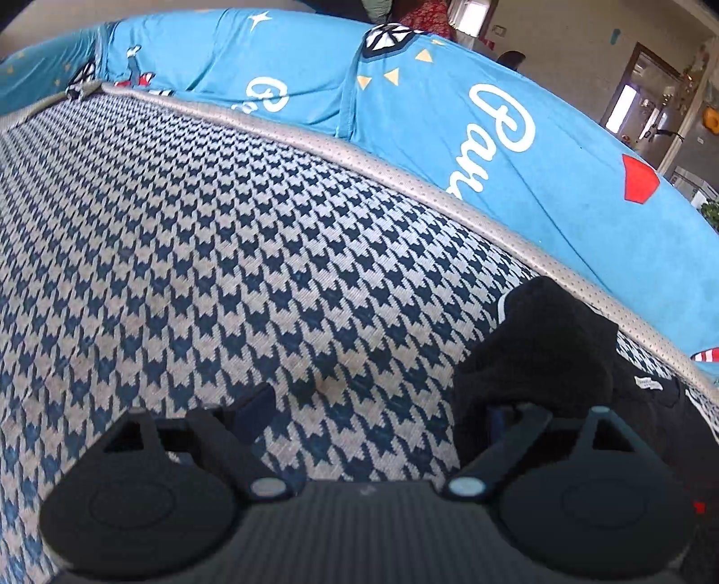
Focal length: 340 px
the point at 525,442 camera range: 3 inches
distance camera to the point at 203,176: 11 inches
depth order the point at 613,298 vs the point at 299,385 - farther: The point at 613,298
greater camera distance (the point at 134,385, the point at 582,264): The point at 582,264
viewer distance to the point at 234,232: 9 inches
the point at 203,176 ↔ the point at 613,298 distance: 18 inches
